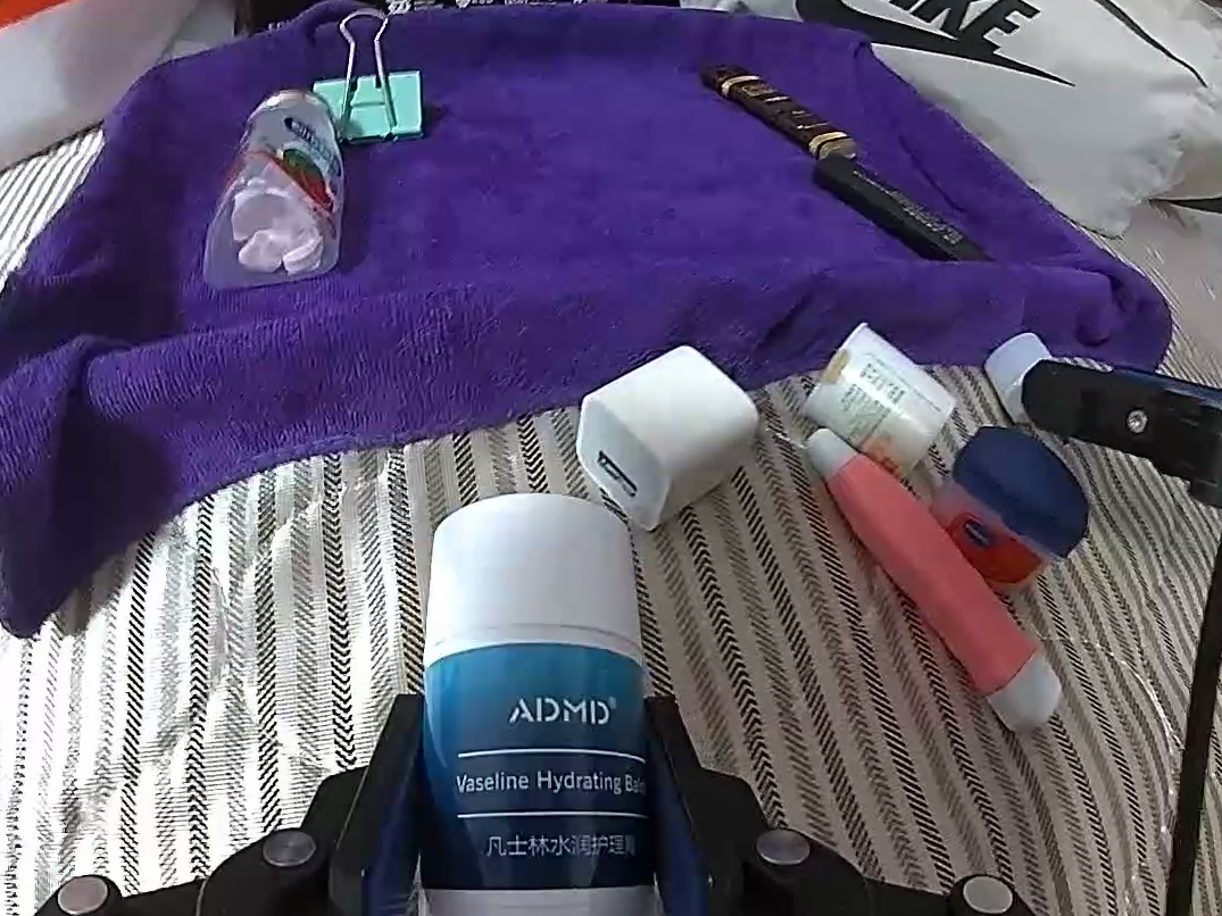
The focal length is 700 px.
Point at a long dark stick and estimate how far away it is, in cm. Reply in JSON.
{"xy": [840, 159], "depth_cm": 22.4}
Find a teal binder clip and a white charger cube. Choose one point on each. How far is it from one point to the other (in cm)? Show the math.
Teal binder clip: pixel (371, 102), depth ≈ 22.0 cm
White charger cube: pixel (664, 438), depth ≈ 13.7 cm
Offset in the image plane ≈ 16.7 cm
Depth offset = 22.0 - 13.7 = 8.3 cm
Total distance = √(offset in the image plane² + depth offset²) = √(16.7² + 8.3²) = 18.6 cm
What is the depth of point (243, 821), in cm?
11.8
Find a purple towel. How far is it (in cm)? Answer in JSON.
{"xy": [545, 250], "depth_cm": 19.5}
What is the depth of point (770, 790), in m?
0.125
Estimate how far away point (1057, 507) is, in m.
0.122
